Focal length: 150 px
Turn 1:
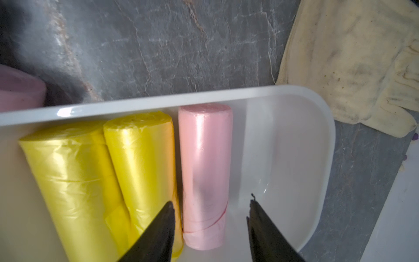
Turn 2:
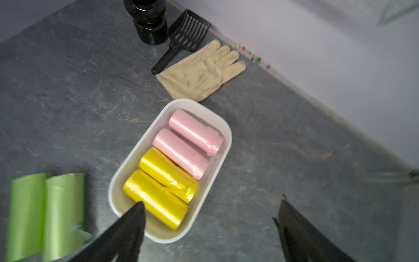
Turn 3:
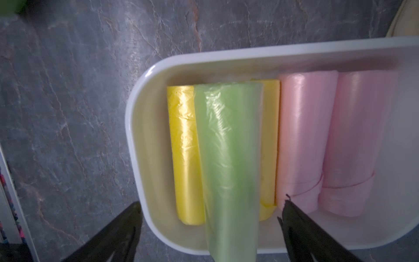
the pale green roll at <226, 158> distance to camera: 9cm
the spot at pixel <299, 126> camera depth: 13cm
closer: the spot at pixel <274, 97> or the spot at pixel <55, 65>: The spot at pixel <274, 97>
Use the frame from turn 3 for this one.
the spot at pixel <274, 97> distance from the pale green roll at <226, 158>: 6cm
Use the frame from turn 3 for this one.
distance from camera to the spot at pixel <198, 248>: 14cm
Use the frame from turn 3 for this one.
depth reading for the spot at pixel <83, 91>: 17cm
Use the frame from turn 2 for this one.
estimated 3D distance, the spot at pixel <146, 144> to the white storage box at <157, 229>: 15cm
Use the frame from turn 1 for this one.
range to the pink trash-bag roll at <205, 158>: 11cm
